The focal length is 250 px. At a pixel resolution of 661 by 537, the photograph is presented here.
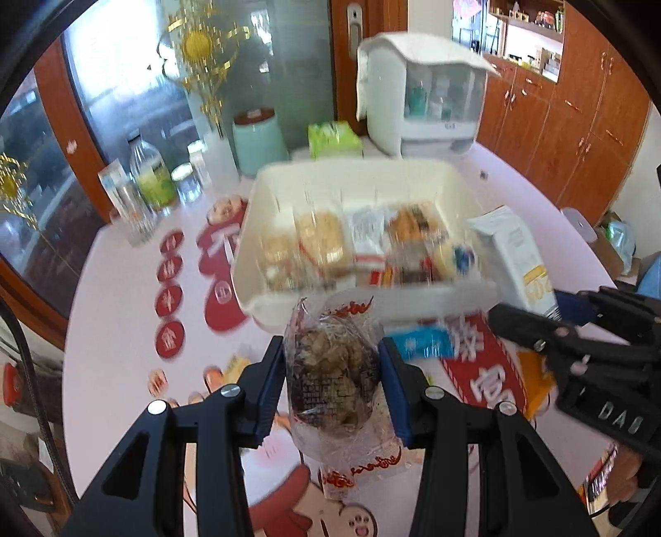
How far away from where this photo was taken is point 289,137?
0.58 m

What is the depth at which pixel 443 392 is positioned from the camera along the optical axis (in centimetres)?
7.3

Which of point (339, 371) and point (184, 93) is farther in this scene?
point (184, 93)

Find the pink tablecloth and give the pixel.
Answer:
[108,371]

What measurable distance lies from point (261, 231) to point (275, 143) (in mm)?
242

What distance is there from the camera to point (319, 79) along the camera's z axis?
0.48 meters

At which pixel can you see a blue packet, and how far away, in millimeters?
(421, 345), 266 millimeters

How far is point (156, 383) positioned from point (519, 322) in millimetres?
389

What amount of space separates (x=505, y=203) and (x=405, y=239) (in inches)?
12.47

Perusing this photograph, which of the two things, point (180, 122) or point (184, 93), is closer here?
point (184, 93)

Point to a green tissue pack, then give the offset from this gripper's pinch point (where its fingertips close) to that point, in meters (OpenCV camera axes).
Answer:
(334,138), offset (0.011, -0.319, 0.325)

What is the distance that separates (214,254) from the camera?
389 millimetres

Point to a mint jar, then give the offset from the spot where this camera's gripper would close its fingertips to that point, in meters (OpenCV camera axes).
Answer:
(258, 141), offset (-0.140, -0.311, 0.309)

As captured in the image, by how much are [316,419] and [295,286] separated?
8.56 inches

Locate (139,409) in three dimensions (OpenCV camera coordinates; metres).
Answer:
(-0.262, 0.178, 0.243)

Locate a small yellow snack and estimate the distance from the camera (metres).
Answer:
[235,366], 0.265 metres

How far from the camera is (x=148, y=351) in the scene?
0.29 m

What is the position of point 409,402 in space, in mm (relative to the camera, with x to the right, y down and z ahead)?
(26, 39, 71)

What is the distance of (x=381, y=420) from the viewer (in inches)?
4.55

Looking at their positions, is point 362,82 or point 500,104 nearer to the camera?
point 362,82

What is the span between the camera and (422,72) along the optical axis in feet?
1.12

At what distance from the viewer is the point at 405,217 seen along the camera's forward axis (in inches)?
13.74

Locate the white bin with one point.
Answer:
[262, 228]
